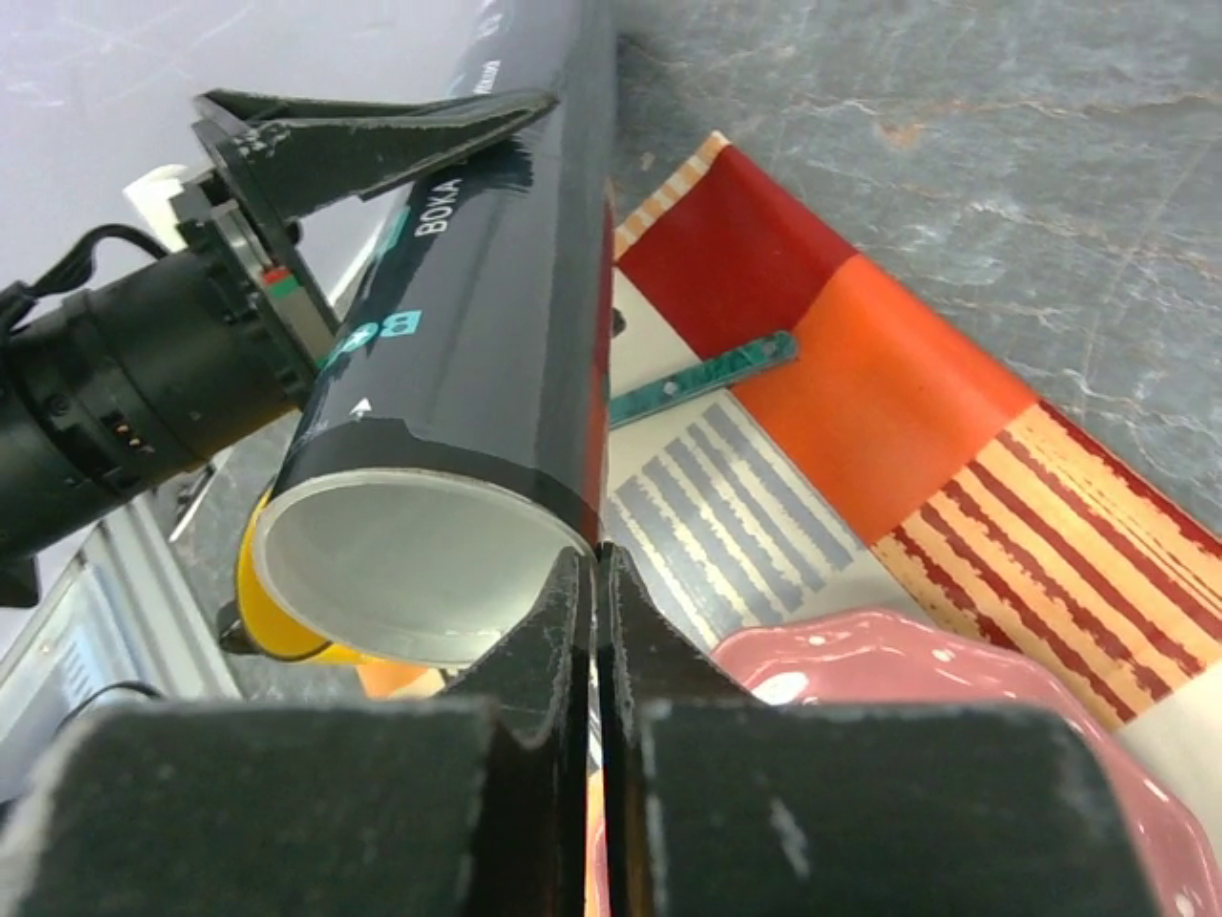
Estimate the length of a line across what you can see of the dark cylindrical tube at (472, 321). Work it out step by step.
True size ≈ 6.0 cm
Edges: (365, 275), (605, 378)
Apparent size = √((605 − 365)² + (378 − 275)²) = 261 px
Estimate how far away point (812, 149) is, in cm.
34.2
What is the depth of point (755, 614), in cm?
29.6
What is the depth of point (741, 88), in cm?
37.1
